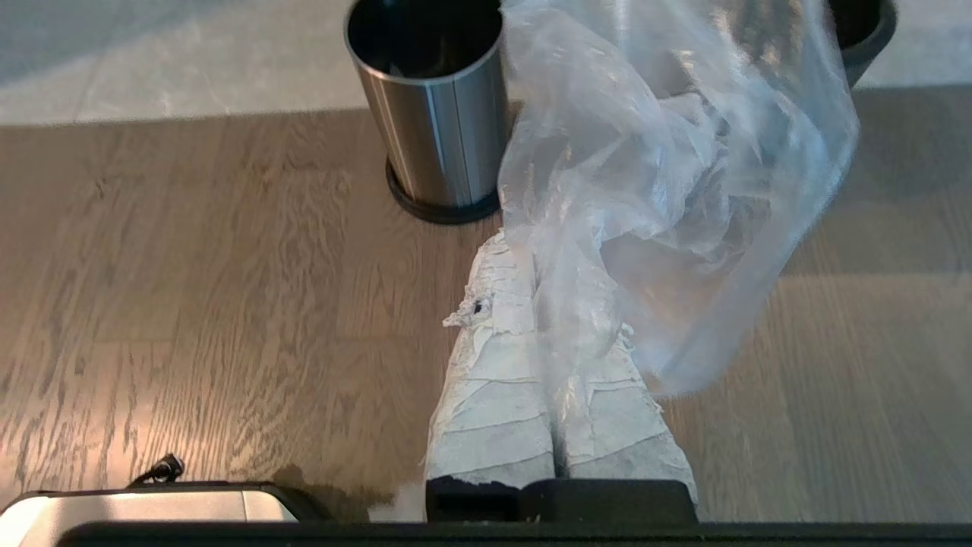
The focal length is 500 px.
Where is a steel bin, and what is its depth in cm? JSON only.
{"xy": [433, 99], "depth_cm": 56.5}
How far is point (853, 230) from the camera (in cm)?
77.0
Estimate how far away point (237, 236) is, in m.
0.815
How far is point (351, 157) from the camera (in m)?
0.867
